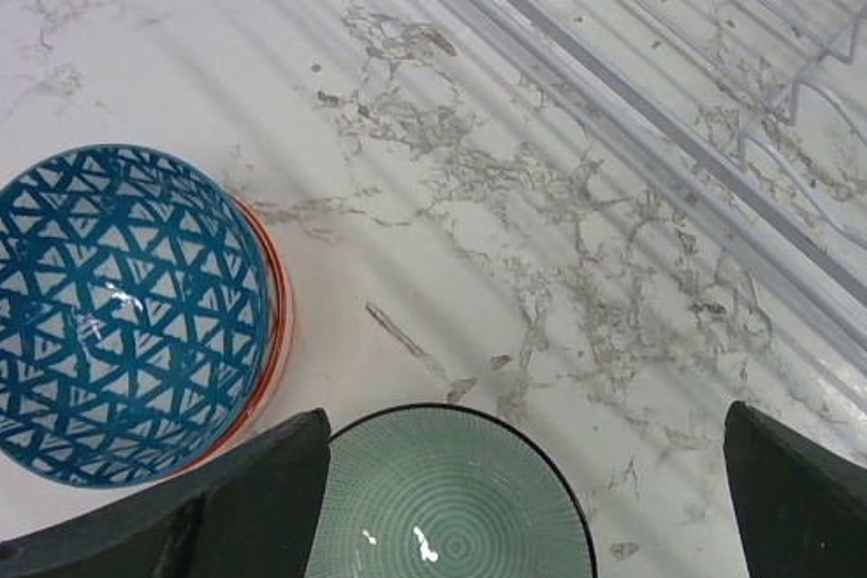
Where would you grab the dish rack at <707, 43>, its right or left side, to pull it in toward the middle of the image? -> left
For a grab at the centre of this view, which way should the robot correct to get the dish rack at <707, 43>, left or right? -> right
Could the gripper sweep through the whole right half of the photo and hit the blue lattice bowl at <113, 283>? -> no
